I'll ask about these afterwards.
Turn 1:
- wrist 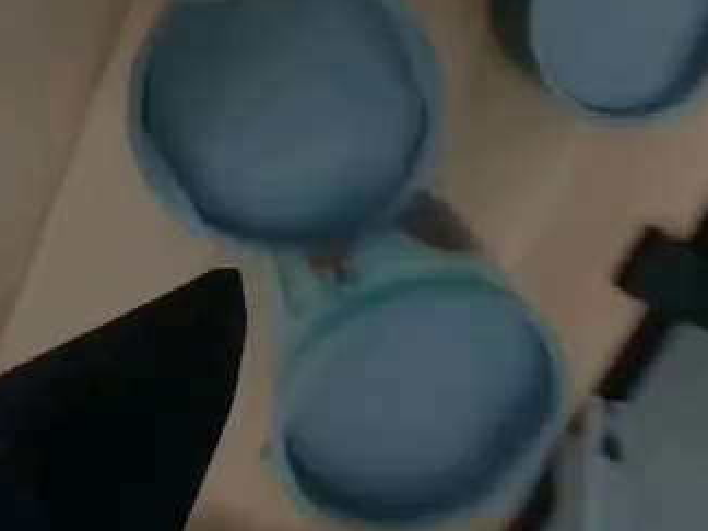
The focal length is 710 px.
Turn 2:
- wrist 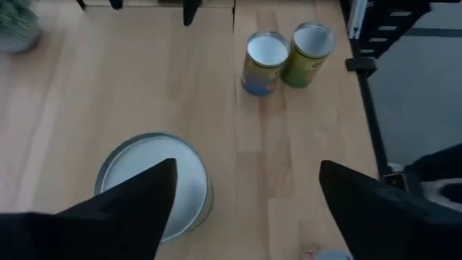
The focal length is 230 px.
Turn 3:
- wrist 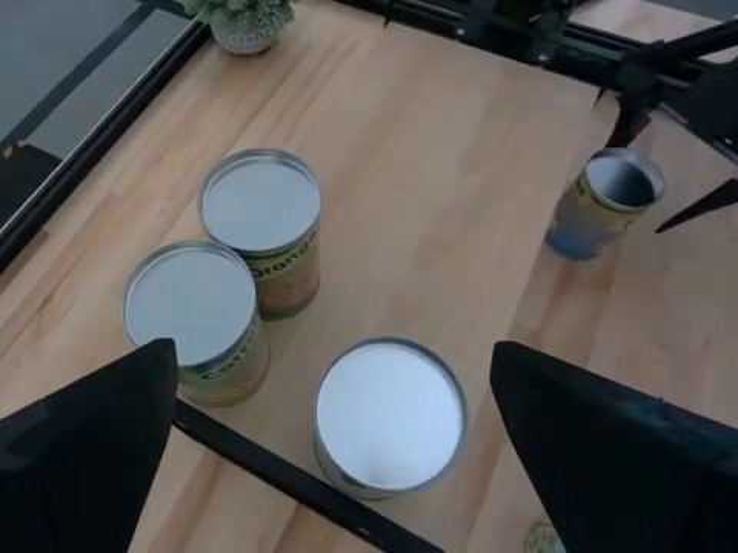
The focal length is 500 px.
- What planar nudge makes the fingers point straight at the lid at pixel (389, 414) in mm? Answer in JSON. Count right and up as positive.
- {"right_mm": 30, "up_mm": -76}
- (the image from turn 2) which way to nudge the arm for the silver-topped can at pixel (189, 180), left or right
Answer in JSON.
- {"value": "left"}
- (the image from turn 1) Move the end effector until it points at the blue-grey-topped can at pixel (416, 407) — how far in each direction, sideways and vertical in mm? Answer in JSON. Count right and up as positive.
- {"right_mm": -15, "up_mm": -46}
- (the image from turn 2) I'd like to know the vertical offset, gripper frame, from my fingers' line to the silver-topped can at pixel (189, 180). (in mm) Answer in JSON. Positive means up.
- {"up_mm": -24}
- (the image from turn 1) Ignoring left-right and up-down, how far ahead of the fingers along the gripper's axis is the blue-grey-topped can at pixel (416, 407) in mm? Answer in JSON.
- {"value_mm": 35}
